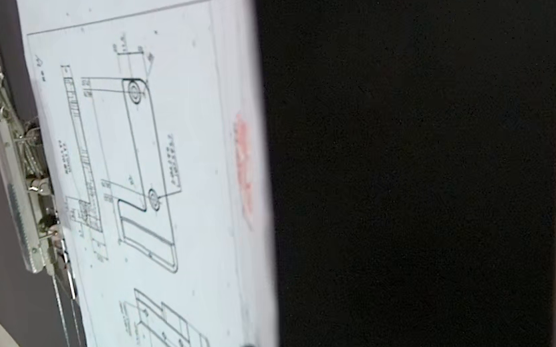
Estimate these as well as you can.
how far is pixel x=351, y=203 from pixel x=379, y=316 in real life
Roughly is fine.
Answer:
Approx. 2 cm
What's the camera's distance to pixel x=154, y=42? Roughly is fine.
Answer:
Approx. 12 cm
Give me the difference in range between pixel x=145, y=290 and pixel x=351, y=203, the first being farther. Roughly is fine.
Answer:
Approx. 8 cm
Judge whether pixel x=61, y=207 lies more than 10 cm away from the camera.
Answer:
Yes
Say the depth of pixel x=378, y=135. Roughly is fine.
Answer:
Approx. 9 cm
Work out how far pixel x=61, y=207 is from pixel x=378, y=135. Roughly is fine.
Answer:
Approx. 18 cm
How far would I have to move to get from pixel x=144, y=67 to pixel x=154, y=42 in a straight line? Roughly is fine.
Answer:
Approx. 1 cm
